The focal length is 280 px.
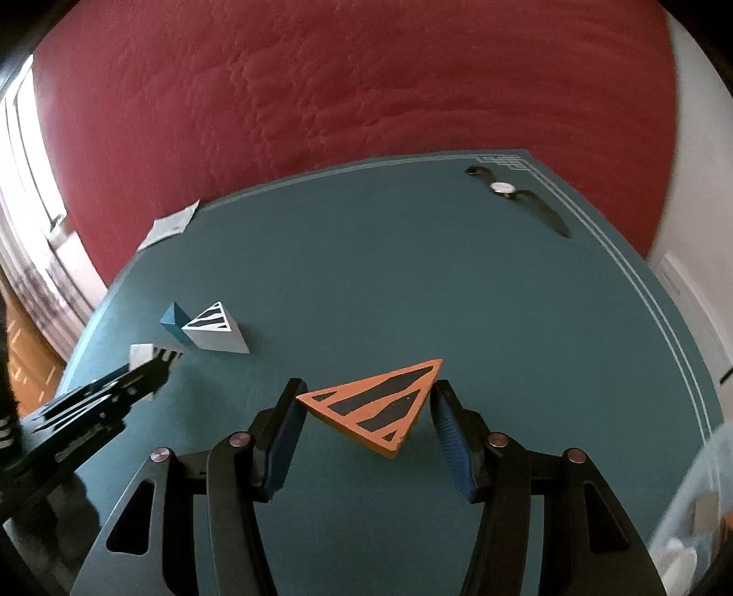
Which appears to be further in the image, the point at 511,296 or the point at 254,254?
the point at 254,254

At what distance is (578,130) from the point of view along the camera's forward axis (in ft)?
1.11

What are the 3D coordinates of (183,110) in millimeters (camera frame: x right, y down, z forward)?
(-337, -367, 333)

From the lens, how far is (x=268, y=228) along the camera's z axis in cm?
33.1

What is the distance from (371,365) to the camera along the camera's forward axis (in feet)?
0.58

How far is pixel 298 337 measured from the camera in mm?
204

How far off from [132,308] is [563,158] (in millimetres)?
763

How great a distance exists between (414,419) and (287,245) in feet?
0.82

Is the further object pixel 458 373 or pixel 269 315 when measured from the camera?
pixel 269 315

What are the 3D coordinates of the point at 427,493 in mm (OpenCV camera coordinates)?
(30, 92, 120)

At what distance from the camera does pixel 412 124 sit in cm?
38.6

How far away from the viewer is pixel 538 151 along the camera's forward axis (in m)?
0.39

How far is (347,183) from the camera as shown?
1.233ft

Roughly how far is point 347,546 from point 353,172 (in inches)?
17.46

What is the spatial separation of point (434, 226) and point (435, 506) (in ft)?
0.79

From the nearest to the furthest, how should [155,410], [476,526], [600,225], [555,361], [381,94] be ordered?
[476,526]
[555,361]
[155,410]
[600,225]
[381,94]

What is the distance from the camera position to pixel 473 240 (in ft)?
0.80

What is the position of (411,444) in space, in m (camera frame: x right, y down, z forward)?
(0.023, 0.071, 0.140)

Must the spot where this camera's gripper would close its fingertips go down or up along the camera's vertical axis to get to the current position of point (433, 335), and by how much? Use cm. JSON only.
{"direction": "up", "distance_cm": 2.1}

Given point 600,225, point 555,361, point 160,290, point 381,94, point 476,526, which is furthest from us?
point 381,94

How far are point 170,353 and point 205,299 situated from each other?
104 mm

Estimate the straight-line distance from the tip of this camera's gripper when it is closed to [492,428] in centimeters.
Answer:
7.3

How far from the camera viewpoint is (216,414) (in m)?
0.17

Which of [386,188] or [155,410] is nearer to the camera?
[155,410]

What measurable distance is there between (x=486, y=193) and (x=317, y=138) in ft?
0.95

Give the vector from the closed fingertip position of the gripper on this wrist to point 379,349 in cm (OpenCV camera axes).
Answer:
(0.6, -1.2, 5.6)

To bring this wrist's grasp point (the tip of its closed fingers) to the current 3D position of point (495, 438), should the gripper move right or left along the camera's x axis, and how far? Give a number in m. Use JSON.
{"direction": "right", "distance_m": 0.038}
